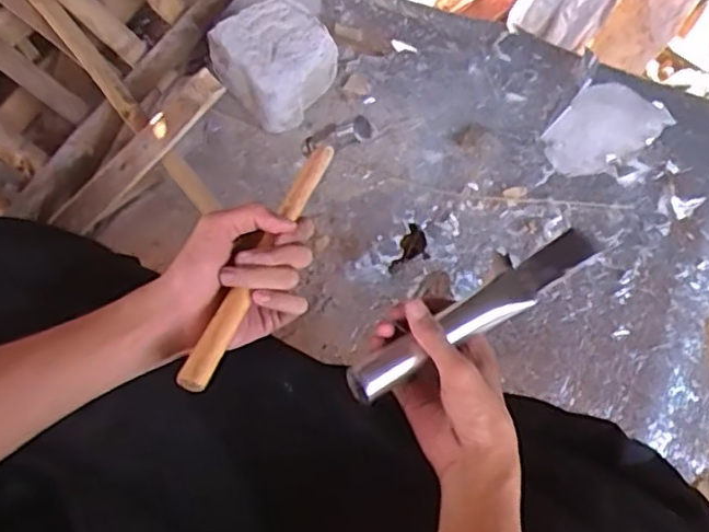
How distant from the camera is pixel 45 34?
2.504 feet

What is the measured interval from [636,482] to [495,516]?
128 mm

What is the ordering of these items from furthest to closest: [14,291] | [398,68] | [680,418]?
[398,68] > [680,418] > [14,291]

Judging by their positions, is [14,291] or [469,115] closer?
[14,291]

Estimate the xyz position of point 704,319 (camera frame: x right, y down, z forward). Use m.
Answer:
(0.360, 0.055, 0.725)

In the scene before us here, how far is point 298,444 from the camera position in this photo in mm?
534

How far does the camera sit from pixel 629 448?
58.1 centimetres

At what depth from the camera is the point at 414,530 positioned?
0.491 m

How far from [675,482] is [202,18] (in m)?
0.687

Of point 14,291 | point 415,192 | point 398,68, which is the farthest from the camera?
point 398,68

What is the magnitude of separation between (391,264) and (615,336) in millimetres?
240

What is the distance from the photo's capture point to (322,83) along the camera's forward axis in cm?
81.6

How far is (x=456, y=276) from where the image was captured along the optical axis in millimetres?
728

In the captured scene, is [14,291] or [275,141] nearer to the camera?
[14,291]

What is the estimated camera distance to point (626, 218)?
30.84 inches

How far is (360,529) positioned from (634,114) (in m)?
0.604

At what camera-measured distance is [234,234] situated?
0.544 m

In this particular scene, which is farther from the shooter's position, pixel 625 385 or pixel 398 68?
pixel 398 68

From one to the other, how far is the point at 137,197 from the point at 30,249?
9.30 inches

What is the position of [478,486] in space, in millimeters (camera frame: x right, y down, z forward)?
(89, 157, 500)

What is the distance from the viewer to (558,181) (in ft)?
2.644

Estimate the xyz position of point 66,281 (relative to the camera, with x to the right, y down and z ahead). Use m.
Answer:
(-0.216, 0.012, 0.524)

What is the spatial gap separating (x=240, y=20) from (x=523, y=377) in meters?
0.499
